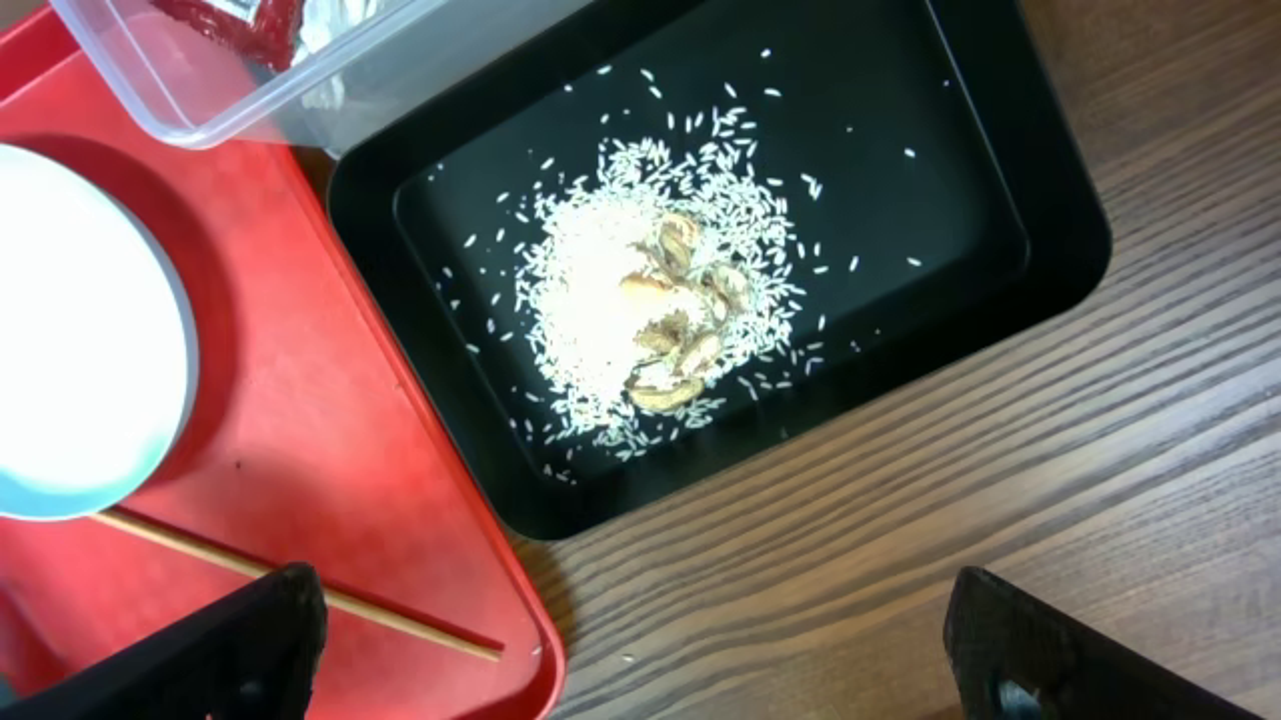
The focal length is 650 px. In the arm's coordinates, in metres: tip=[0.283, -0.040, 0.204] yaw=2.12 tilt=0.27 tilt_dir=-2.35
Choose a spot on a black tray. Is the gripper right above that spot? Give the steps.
Black tray: pixel (961, 181)
Where the gripper would land: (665, 359)
Gap right in the picture ~ 0.125 m
Gap up in the picture ~ 0.080 m
Picture right, in the arm's axes = (cos(yaw), sin(yaw)) = (cos(2.12), sin(2.12)) = (-0.522, 0.853)
Picture up, in the arm's axes = (-sin(yaw), cos(yaw)) = (-0.853, -0.522)
Move = gap right * picture right + gap up * picture up = 0.125 * (-0.522, 0.853) + 0.080 * (-0.853, -0.522) = (-0.133, 0.065) m
New position = tip + move = (0.283, -0.040) + (-0.133, 0.065) = (0.150, 0.025) m
Length of the move = sqrt((-0.133)**2 + 0.065**2) = 0.148 m
Lined up (within 0.02 m)? 0.148 >= 0.02, so no
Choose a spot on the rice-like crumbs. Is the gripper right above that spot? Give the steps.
Rice-like crumbs: pixel (641, 301)
Where the gripper would land: (665, 359)
Gap right in the picture ~ -0.011 m
Gap up in the picture ~ 0.026 m
Picture right, in the arm's axes = (cos(yaw), sin(yaw)) = (cos(2.12), sin(2.12)) = (-0.522, 0.853)
Picture up, in the arm's axes = (-sin(yaw), cos(yaw)) = (-0.853, -0.522)
Move = gap right * picture right + gap up * picture up = -0.011 * (-0.522, 0.853) + 0.026 * (-0.853, -0.522) = (-0.016, -0.023) m
New position = tip + move = (0.283, -0.040) + (-0.016, -0.023) = (0.267, -0.063) m
Length of the move = sqrt((-0.016)**2 + (-0.023)**2) = 0.028 m
Lined up (within 0.02 m)? 0.028 >= 0.02, so no
